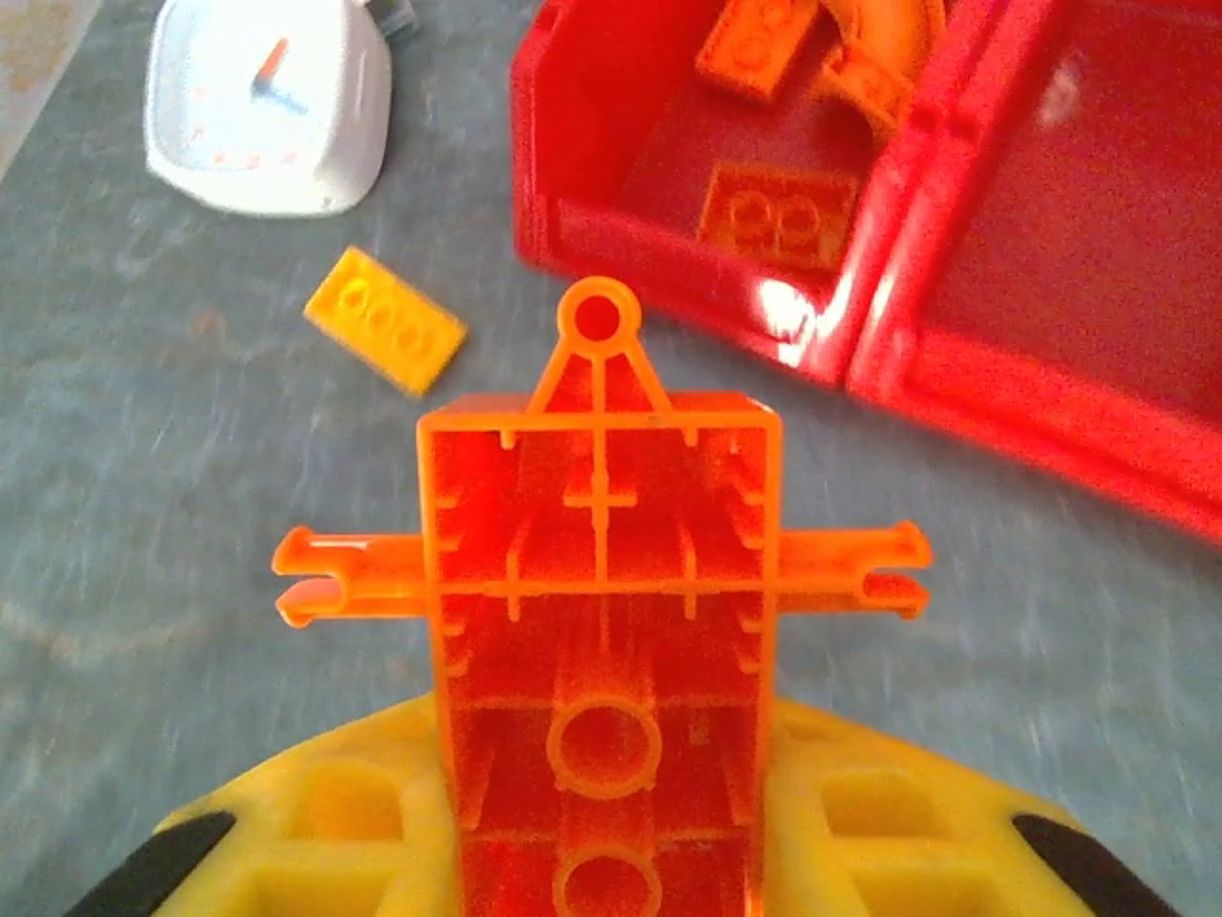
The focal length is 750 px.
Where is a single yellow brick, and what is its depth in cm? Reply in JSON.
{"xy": [382, 319], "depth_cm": 29.2}
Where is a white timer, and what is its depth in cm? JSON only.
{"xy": [268, 106], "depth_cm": 30.0}
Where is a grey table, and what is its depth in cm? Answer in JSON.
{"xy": [172, 574], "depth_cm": 30.6}
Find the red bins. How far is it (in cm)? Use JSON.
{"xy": [659, 287], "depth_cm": 24.1}
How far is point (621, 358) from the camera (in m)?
0.065
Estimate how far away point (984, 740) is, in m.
0.219
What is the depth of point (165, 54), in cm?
30.6
